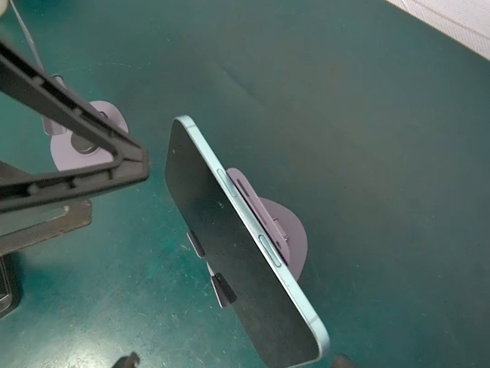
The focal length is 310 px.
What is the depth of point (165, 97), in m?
0.33
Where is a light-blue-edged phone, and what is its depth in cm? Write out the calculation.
Pixel: (276, 313)
Opposite edges: (169, 145), (305, 363)
Size in pixels = √((305 − 169)² + (363 − 145)²) = 257 px
Actual size ≈ 14.4 cm
Depth = focal length × actual size / size in pixels = 310 × 14.4 / 257 = 17.4 cm
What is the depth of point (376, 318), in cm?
23.7
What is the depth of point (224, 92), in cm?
31.8
